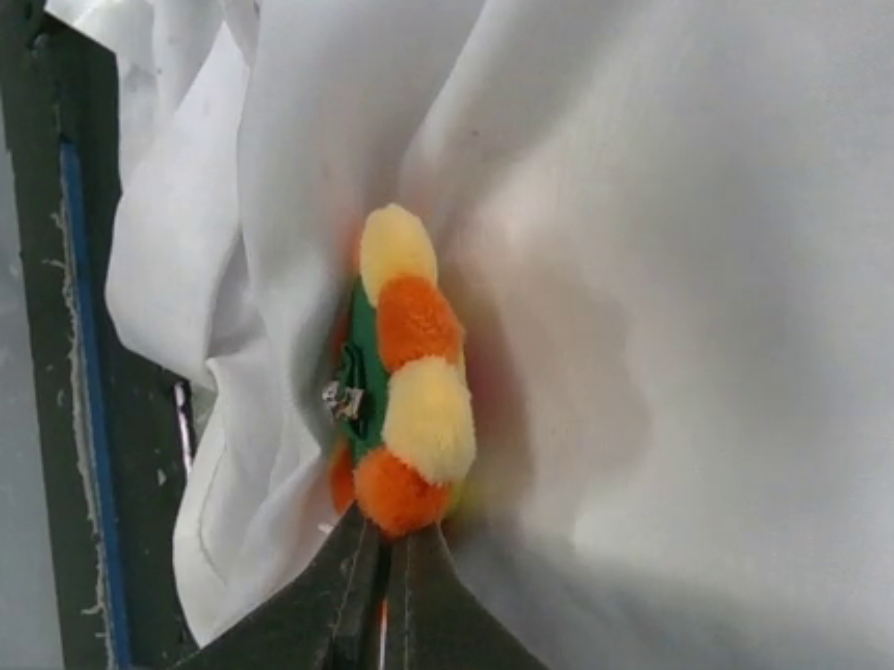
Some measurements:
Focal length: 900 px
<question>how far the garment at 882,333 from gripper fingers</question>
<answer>79 mm.</answer>
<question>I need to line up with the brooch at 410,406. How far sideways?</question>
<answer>4 mm right.</answer>
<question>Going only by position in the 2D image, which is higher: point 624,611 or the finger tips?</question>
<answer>The finger tips.</answer>
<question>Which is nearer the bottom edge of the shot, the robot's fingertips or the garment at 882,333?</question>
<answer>The robot's fingertips.</answer>
